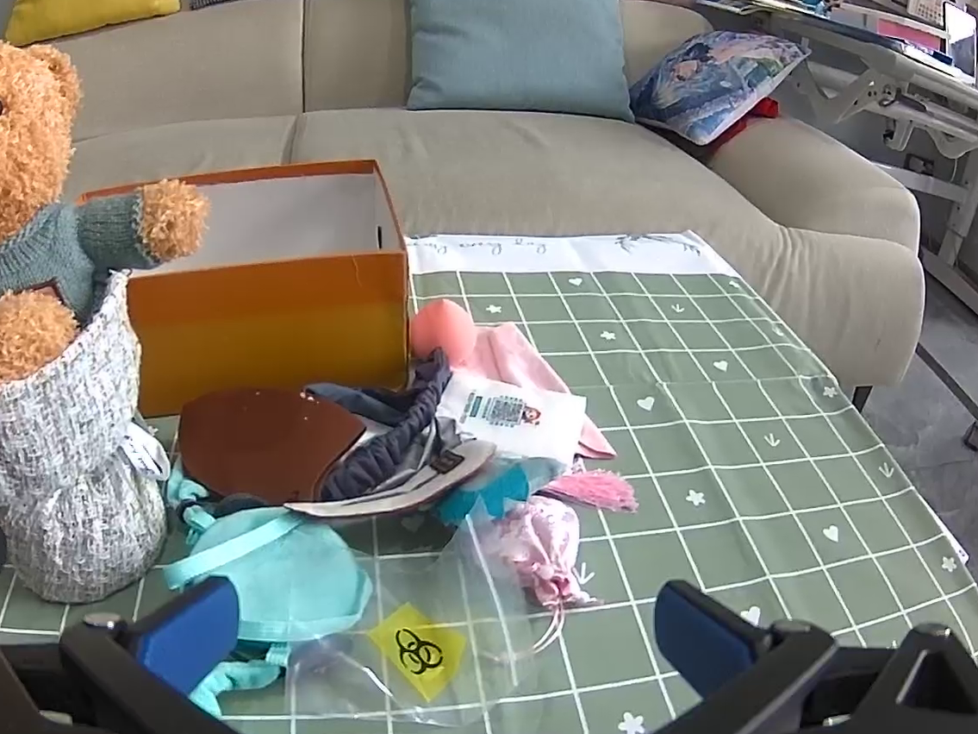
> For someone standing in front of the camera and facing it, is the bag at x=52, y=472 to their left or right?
right
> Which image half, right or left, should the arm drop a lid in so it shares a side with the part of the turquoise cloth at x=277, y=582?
left
